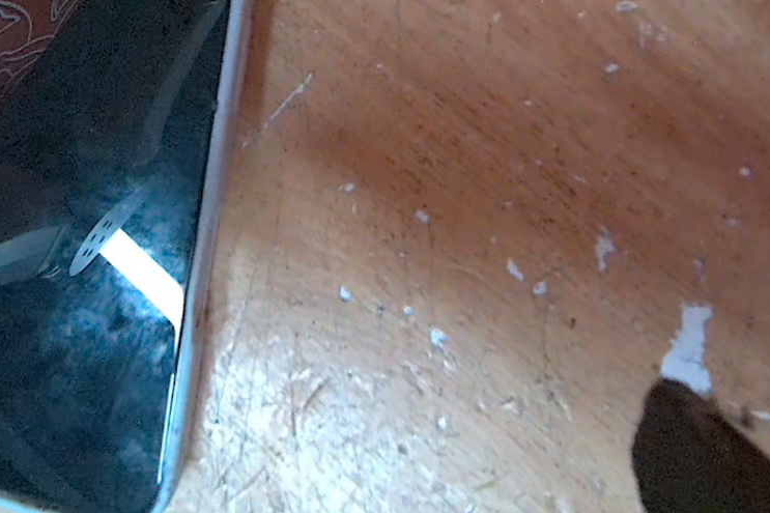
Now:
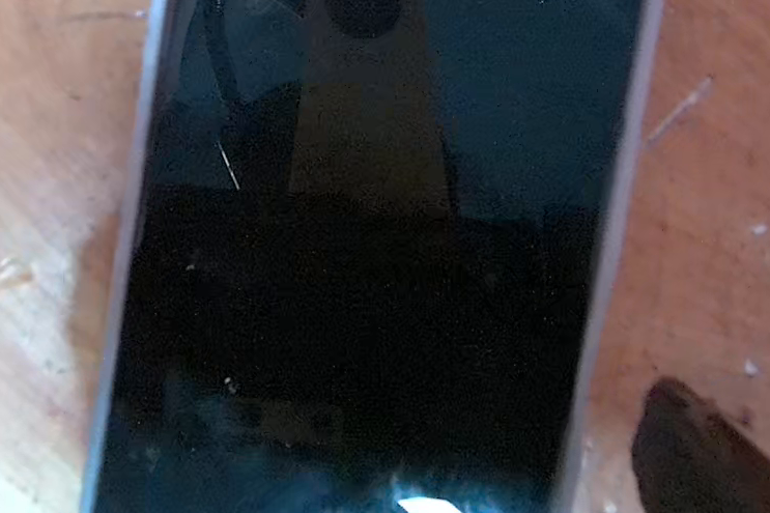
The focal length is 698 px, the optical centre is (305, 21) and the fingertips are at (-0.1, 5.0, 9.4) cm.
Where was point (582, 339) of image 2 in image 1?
[192, 266]
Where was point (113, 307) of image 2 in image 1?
out of view
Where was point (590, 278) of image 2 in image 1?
[198, 222]
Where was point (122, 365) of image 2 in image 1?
out of view
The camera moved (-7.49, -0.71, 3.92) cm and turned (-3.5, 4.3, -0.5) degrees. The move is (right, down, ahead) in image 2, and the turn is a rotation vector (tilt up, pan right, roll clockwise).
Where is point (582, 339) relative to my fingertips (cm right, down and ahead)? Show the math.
In image 1: (192, 266)
Lens distortion: small
Without the rotation = (192, 266) rotated by (3.5, -4.3, 0.5) degrees = (138, 221)
Shift in x = 138 - 582 = -444 px
Pixels from centre = 138 - 305 = -167 px
Depth = (focal length * move right - pixels from centre * move ahead) / shift = (698 * (-7.49) - (-167) * 3.92) / (-444) = (-5228.02 - (-654.64)) / (-444) = -4573.38 / (-444) = 10.3 cm
Right of the camera ~ 4.1 cm
Down from the camera ~ 4.4 cm
From the fingertips = (right, down, depth) - fingertips = (4.1, 4.4, 10.3) - (-0.1, 5.0, 9.4) = (4.2, -0.6, 0.9) cm
If I closed now, would that point be between the fingertips? maybe
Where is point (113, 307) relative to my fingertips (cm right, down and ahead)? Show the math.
In image 1: out of view, so can't triangulate
Depth by eye ~ 11.0 cm
Right of the camera ~ -3.0 cm
Down from the camera ~ 4.2 cm
From the fingertips = (right, down, depth) - fingertips = (-3.0, 4.2, 11.0) - (-0.1, 5.0, 9.4) = (-2.9, -0.8, 1.6) cm
If I closed now, would that point be between the fingertips? no
